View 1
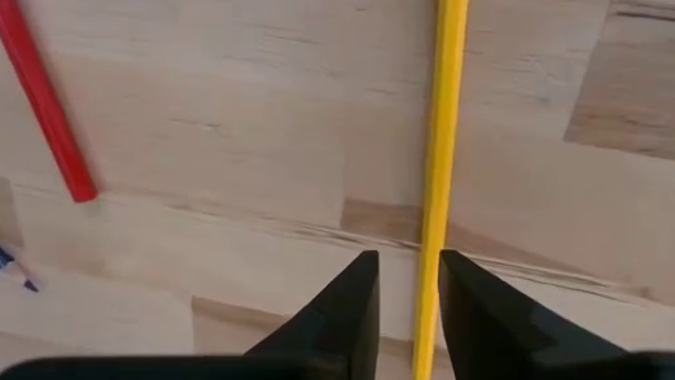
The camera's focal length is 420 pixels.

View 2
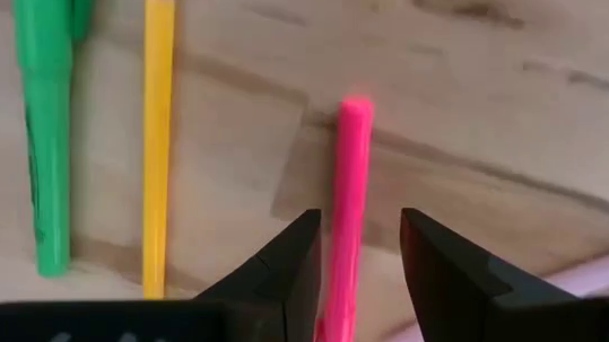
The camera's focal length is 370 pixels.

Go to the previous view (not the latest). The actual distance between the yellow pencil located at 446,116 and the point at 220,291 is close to 11.1 centimeters.
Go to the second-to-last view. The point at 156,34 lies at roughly 13.4 centimeters from the camera.
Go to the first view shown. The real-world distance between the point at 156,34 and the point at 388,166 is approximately 8.2 centimeters.
